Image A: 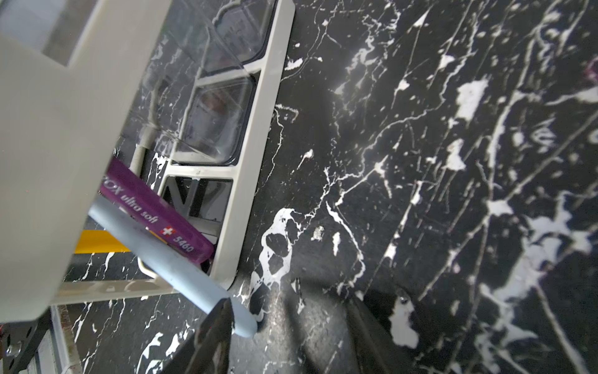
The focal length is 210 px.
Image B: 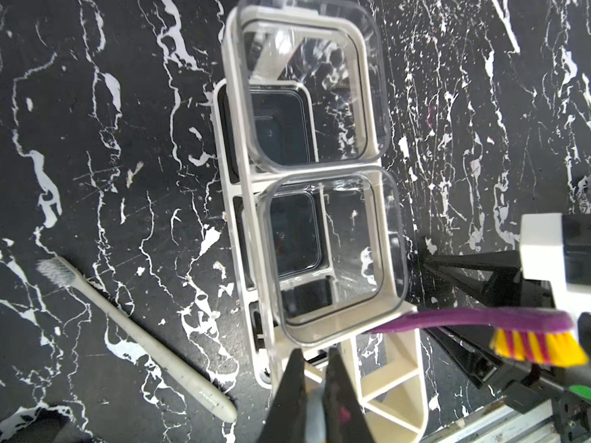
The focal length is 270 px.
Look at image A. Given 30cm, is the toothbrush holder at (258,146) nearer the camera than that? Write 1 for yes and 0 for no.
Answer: 1
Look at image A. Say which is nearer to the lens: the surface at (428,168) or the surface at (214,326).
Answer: the surface at (214,326)
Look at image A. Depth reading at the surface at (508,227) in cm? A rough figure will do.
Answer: 8cm
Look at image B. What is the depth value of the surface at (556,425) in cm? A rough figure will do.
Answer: 32cm
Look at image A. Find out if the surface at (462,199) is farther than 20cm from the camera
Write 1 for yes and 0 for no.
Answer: 0
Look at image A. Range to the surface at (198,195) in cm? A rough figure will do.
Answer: 15cm
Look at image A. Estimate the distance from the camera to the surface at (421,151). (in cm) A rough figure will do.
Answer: 10cm
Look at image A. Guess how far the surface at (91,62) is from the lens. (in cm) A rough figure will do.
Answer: 6cm
